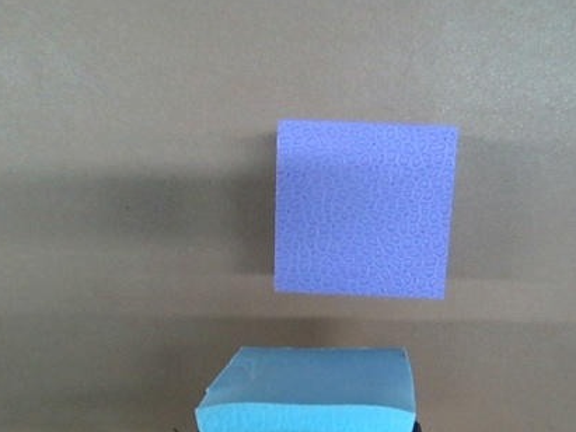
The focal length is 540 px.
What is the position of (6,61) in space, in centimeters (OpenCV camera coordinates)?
(-11.9, -6.5, 24.9)

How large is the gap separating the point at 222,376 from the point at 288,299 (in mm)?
95

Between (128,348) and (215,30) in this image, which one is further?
(128,348)

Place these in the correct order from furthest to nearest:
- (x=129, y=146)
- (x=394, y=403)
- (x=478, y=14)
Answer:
(x=129, y=146) → (x=478, y=14) → (x=394, y=403)

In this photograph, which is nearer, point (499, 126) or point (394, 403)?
point (394, 403)

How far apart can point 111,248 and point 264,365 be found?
0.402ft

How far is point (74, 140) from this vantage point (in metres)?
0.250

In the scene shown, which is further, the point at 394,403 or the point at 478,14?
the point at 478,14

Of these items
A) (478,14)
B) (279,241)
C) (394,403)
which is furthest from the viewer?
(478,14)

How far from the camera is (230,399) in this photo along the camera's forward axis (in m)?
0.138

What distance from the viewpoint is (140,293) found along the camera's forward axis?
25.7cm

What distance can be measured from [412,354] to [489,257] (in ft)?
0.187

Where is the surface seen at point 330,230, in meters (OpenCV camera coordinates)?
(0.014, 0.005, 0.180)

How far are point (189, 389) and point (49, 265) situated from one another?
86mm

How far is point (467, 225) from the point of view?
23.2 cm

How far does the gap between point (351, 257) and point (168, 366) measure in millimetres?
125

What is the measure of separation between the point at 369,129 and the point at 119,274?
142 mm

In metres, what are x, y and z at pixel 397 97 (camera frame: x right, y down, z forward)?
(0.046, -0.049, 0.228)

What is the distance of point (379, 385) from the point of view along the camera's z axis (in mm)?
144

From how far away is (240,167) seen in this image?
0.242 m

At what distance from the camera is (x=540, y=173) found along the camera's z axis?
224 mm

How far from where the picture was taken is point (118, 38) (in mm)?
241

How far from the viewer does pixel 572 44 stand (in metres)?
0.216
